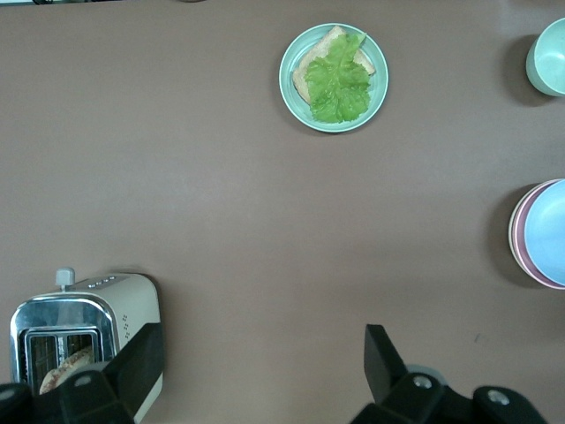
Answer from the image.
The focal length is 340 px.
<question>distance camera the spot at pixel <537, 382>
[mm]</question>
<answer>647 millimetres.</answer>
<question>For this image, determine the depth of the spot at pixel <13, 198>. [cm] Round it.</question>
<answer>64 centimetres.</answer>
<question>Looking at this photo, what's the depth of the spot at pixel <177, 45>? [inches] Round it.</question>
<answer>25 inches.</answer>
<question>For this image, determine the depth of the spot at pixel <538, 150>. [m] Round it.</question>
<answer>0.65 metres.</answer>
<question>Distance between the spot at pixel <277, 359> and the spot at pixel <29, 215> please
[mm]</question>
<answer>545 millimetres.</answer>
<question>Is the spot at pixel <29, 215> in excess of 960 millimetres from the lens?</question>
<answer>No.</answer>
